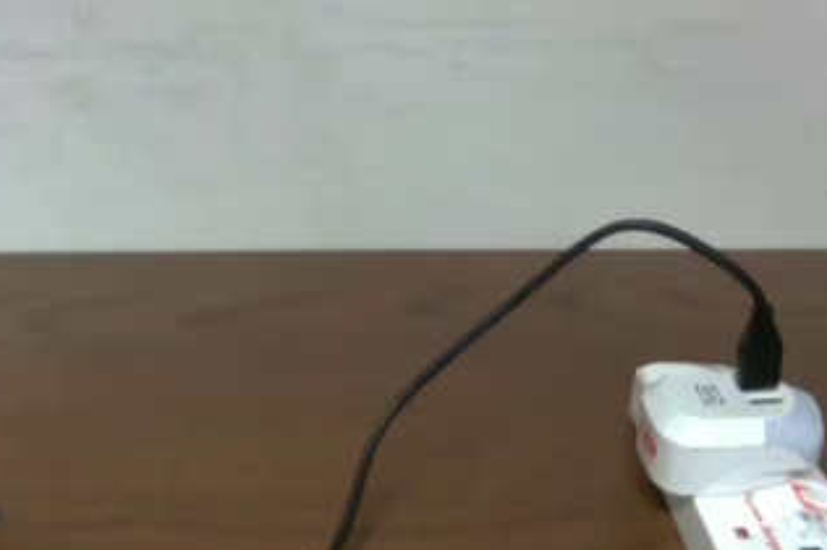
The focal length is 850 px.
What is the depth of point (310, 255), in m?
0.607
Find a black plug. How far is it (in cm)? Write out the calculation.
Position in the image: (760, 336)
Edges: (758, 305), (758, 388)
Size in pixels = 388 - 305 = 83 px
Physical size ≈ 3.3 cm
Depth = focal length * physical size / size in pixels = 850 * 3.3 / 83 = 33.8 cm
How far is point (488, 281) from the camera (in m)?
0.566
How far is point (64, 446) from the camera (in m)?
0.413
